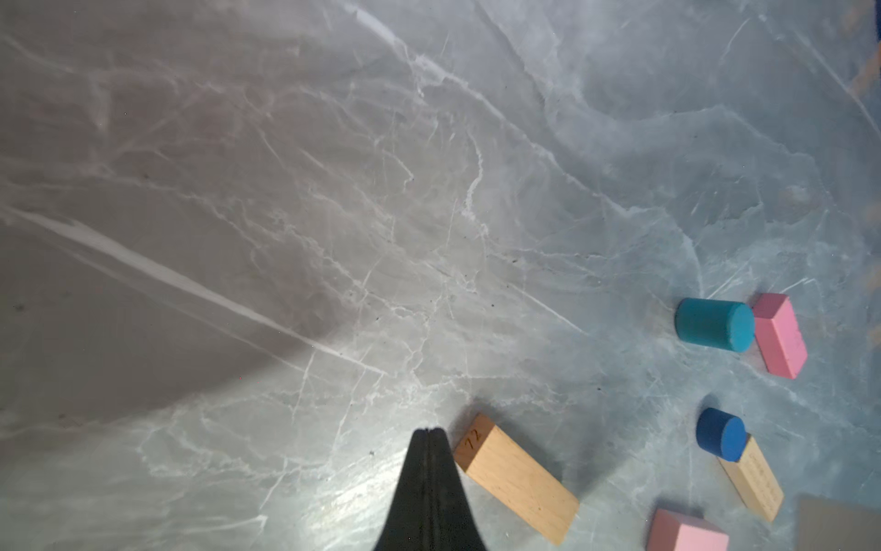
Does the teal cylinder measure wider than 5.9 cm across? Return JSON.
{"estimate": false}
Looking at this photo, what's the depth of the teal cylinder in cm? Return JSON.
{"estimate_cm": 19.5}
